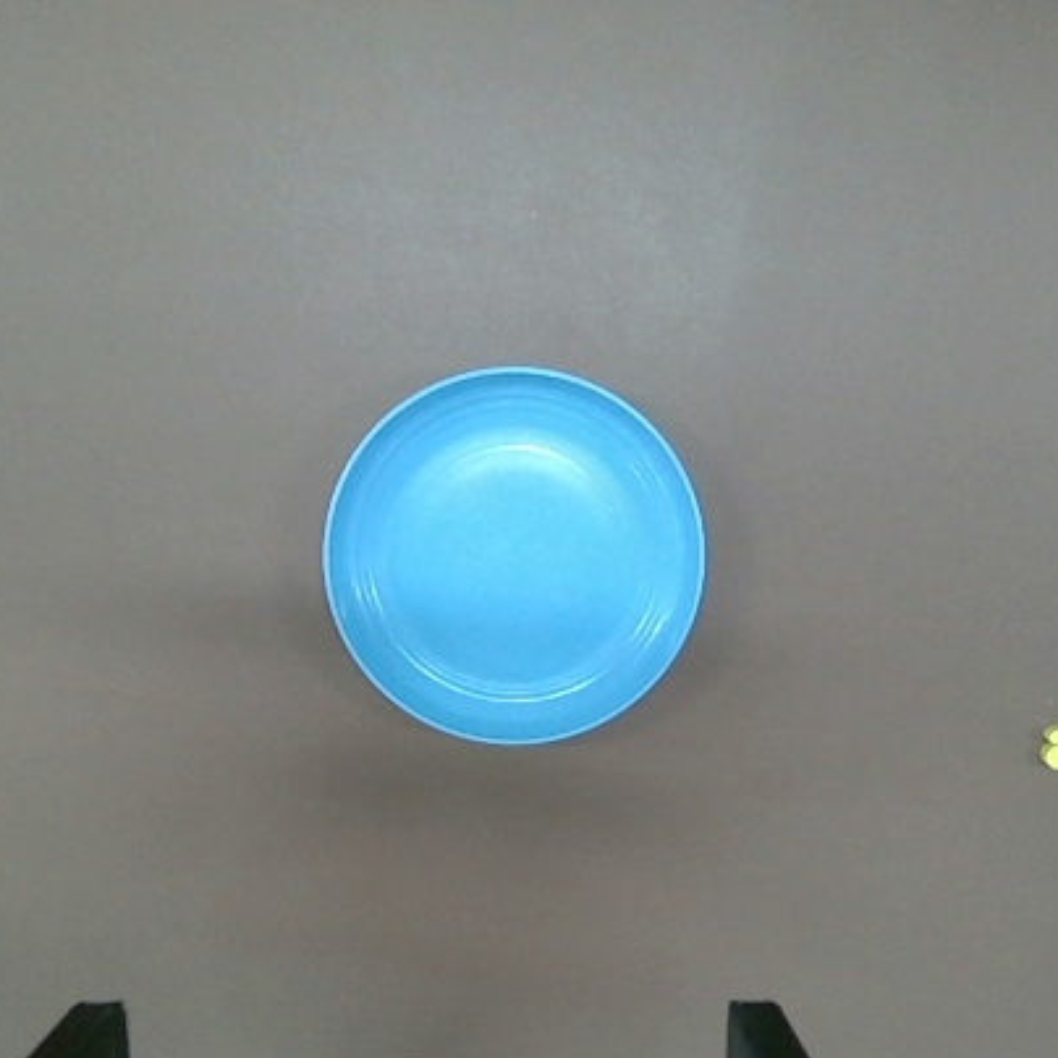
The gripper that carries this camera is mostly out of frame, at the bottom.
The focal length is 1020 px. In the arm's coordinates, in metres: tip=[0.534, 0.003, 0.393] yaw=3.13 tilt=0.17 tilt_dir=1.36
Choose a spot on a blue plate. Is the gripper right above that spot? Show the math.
Blue plate: at (514, 535)
Spot straight below the gripper: (499, 570)
Gap right in the image ≈ 0.008 m
Gap up in the image ≈ 0.019 m
Image right, in the arm's axes = (cos(yaw), sin(yaw)) = (cos(3.13), sin(3.13)) = (-1.000, 0.012)
Image up, in the arm's axes = (-sin(yaw), cos(yaw)) = (-0.012, -1.000)
Move = gap right · image right + gap up · image up = 0.008 · (-1.000, 0.012) + 0.019 · (-0.012, -1.000) = (-0.008, -0.019) m
Target = tip + move = (0.534, 0.003) + (-0.008, -0.019) = (0.526, -0.016) m
Length of the move = √((-0.008)² + (-0.019)²) = 0.021 m
Lined up (within 0.02 m)? 0.021 ≥ 0.02, so no
